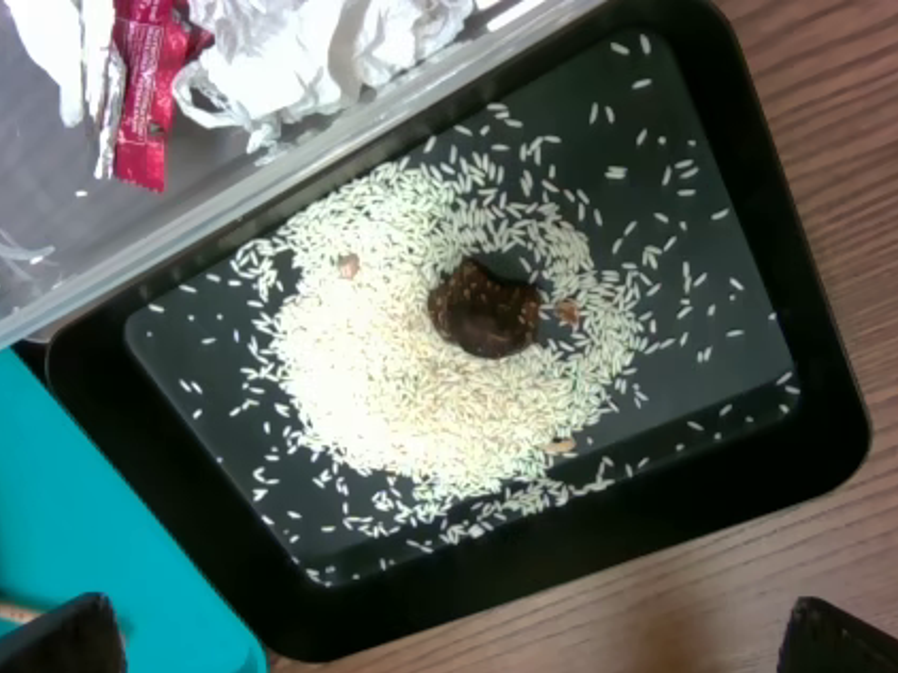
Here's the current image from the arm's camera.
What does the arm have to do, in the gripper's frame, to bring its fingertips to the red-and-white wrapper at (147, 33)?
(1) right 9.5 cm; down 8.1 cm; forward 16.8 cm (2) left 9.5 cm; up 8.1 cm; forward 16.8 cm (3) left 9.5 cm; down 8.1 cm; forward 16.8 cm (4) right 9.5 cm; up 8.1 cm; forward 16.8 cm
2

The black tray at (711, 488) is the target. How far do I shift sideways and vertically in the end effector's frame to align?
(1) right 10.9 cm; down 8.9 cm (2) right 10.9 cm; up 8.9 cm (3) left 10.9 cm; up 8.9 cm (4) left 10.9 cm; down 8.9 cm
1

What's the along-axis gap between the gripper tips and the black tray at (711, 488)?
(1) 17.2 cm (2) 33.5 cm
1

